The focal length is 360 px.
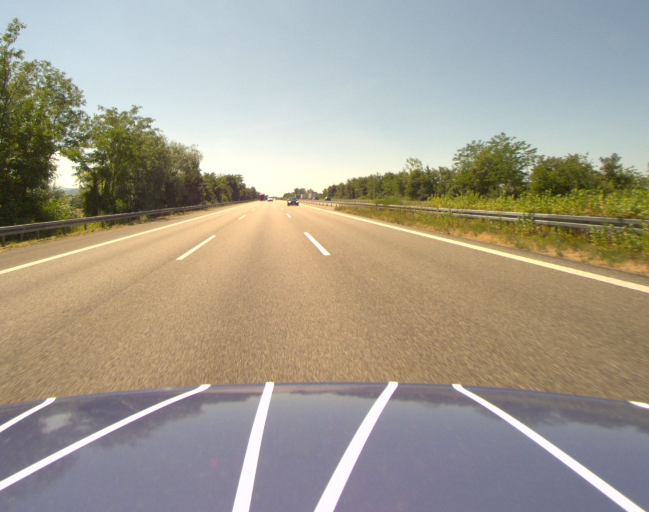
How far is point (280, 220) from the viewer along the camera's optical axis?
24747 mm

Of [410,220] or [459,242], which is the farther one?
[410,220]

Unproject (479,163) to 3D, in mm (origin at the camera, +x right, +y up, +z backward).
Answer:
(21247, 13316, -53899)

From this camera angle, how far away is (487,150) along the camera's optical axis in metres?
53.8

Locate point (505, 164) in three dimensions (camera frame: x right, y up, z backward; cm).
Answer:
(2296, 1218, -5024)

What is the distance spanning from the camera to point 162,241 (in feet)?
45.4

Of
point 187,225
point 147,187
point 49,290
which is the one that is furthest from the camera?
point 147,187

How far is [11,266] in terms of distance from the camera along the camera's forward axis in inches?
354

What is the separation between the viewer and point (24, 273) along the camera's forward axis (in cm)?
802

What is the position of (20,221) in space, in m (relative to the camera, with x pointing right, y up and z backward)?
(-15.02, 1.60, -15.87)

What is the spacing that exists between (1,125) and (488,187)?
54108 mm

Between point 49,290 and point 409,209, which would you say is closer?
point 49,290

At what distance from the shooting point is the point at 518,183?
5318cm

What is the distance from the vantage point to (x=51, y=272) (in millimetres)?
8160

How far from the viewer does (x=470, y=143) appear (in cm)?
5575

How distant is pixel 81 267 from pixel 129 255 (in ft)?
5.50

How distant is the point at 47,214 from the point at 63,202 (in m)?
3.77

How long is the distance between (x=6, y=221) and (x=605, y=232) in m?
22.3

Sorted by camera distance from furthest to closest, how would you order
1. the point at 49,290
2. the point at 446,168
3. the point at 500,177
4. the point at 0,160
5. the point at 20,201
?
the point at 446,168, the point at 500,177, the point at 20,201, the point at 0,160, the point at 49,290

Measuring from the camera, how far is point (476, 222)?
649 inches

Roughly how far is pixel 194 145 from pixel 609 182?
48852 millimetres

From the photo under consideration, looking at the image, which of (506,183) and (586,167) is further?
(506,183)

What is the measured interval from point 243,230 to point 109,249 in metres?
6.89
